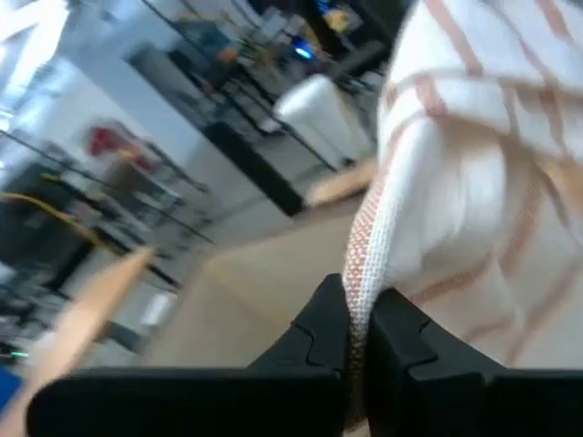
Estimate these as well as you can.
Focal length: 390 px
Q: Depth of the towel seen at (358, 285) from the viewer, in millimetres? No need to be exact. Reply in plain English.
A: Along the camera's viewing axis, the towel seen at (358, 285) is 87 mm out.
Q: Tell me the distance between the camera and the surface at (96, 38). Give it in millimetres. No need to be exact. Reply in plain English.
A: The camera sees the surface at (96, 38) at a depth of 4268 mm.
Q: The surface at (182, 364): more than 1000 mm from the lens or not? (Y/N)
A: N
